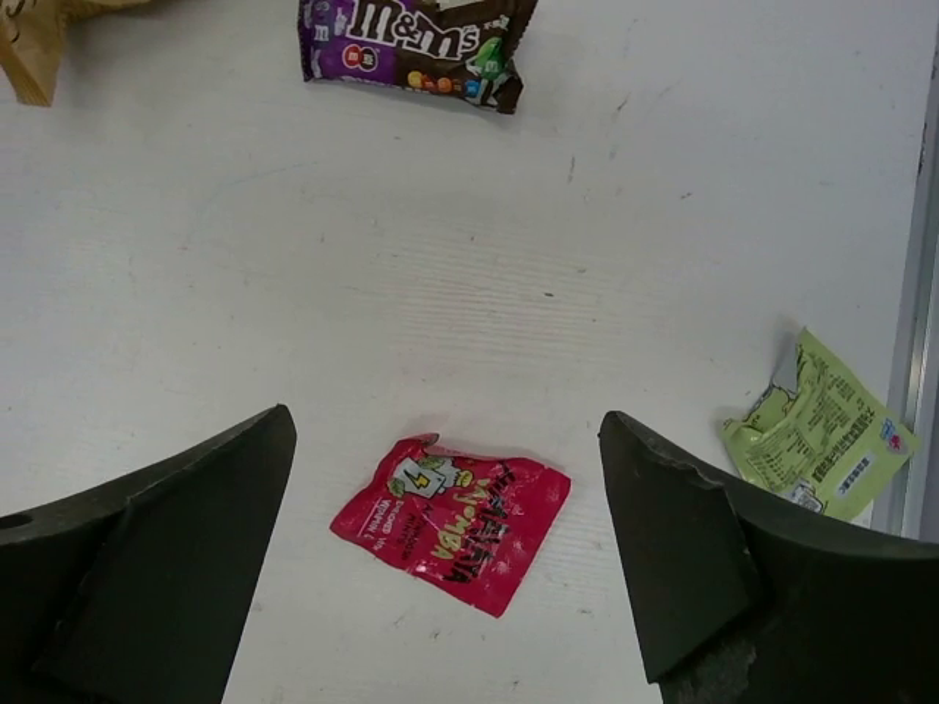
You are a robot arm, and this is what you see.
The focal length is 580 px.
Question: Express the red-pink pouch's location in a fingertip-centered frame whose axes match the camera (x right, y down, z forward). Units: mm.
Answer: (0, 68, 156)

Question: Taking the point where the gripper's fingers meet when closed as the origin, give the x, y, z location of the green packet in mm along the camera axes, x right, y down, z forward.
Answer: (190, 27, 151)

